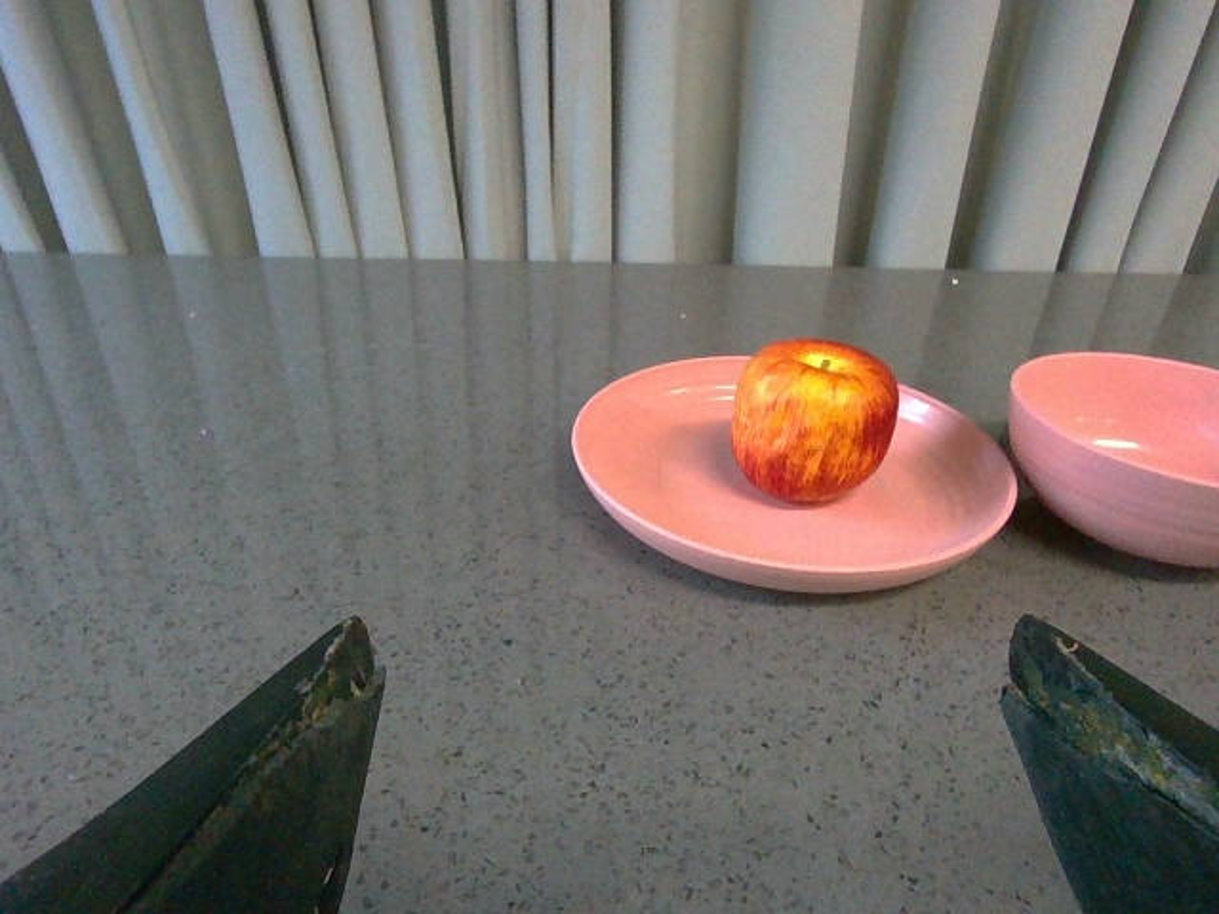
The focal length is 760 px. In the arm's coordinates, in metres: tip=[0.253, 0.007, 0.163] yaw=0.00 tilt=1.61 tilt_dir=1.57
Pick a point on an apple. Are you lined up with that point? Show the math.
Apple: pixel (814, 421)
Spot straight below the gripper: below the image
Gap right in the image ≈ 0.074 m
Gap up in the image ≈ 0.194 m
Image right, in the arm's axes = (cos(yaw), sin(yaw)) = (cos(0.00), sin(0.00)) = (1.000, 0.000)
Image up, in the arm's axes = (-sin(yaw), cos(yaw)) = (0.000, 1.000)
Move = gap right × image right + gap up × image up = 0.074 × (1.000, 0.000) + 0.194 × (0.000, 1.000) = (0.074, 0.194) m
Goal = tip + move = (0.253, 0.007) + (0.074, 0.194) = (0.327, 0.201) m
Distance to move = √(0.074² + 0.194²) = 0.208 m
Lined up (within 0.02 m)? 0.208 ≥ 0.02, so no
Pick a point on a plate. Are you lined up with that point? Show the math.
Plate: pixel (658, 459)
Spot straight below the gripper: below the image
Gap right in the image ≈ 0.019 m
Gap up in the image ≈ 0.249 m
Image right, in the arm's axes = (cos(yaw), sin(yaw)) = (cos(0.00), sin(0.00)) = (1.000, 0.000)
Image up, in the arm's axes = (-sin(yaw), cos(yaw)) = (0.000, 1.000)
Move = gap right × image right + gap up × image up = 0.019 × (1.000, 0.000) + 0.249 × (0.000, 1.000) = (0.019, 0.249) m
Goal = tip + move = (0.253, 0.007) + (0.019, 0.249) = (0.272, 0.256) m
Distance to move = √(0.019² + 0.249²) = 0.250 m
Lined up (within 0.02 m)? 0.250 ≥ 0.02, so no
